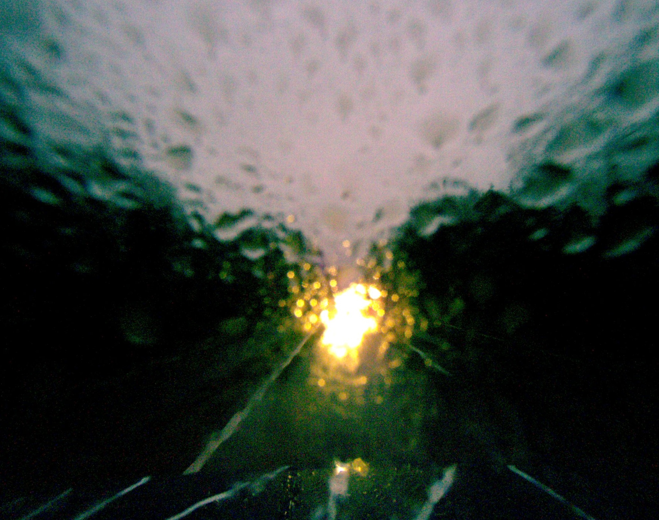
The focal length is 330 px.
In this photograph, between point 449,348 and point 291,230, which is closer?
point 449,348

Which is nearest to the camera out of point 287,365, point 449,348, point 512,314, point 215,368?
point 287,365

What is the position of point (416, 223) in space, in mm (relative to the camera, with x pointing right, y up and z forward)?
(14518, 6033, 55147)

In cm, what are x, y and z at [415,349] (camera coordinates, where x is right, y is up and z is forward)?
(257, -267, 950)

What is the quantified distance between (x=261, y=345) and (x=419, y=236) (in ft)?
147

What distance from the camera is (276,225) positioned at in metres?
54.8

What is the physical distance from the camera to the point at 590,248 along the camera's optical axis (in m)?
15.7

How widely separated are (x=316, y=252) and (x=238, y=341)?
66127 mm

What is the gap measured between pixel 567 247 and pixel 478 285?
8083 mm

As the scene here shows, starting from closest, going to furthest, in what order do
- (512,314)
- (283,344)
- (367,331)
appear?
(283,344), (367,331), (512,314)

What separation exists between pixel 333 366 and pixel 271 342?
624 centimetres

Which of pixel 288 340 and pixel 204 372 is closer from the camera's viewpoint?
pixel 204 372

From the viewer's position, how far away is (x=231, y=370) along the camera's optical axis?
8290 mm

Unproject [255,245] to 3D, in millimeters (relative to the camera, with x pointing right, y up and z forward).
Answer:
(-7806, 1491, 35786)

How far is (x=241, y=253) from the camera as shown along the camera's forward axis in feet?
90.5

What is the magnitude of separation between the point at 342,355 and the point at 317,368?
1.75 meters

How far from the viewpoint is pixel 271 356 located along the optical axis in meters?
9.89

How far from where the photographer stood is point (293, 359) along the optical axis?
28.7ft

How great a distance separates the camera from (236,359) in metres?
9.84

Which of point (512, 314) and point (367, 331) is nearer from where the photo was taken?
point (367, 331)

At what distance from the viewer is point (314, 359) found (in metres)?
8.57

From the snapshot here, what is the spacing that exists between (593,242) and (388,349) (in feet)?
48.0

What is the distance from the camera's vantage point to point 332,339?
1217 cm
